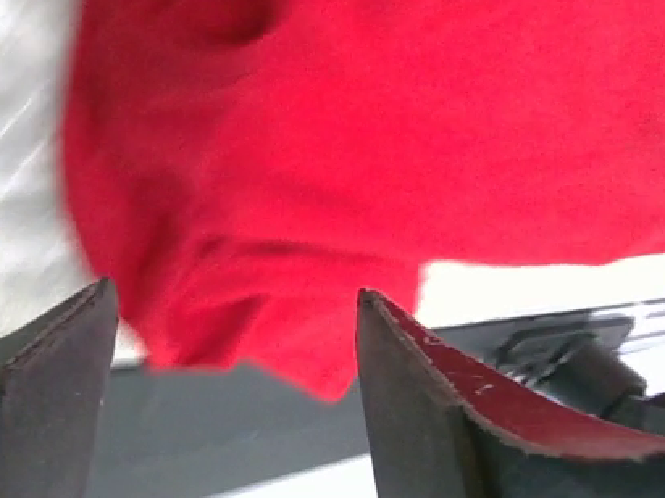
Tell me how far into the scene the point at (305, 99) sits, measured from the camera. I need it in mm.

248

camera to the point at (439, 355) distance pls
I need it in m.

0.105

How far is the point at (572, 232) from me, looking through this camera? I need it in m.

0.441

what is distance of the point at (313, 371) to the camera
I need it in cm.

36.6

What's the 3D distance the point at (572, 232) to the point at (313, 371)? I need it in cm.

20.3

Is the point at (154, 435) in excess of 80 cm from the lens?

No.

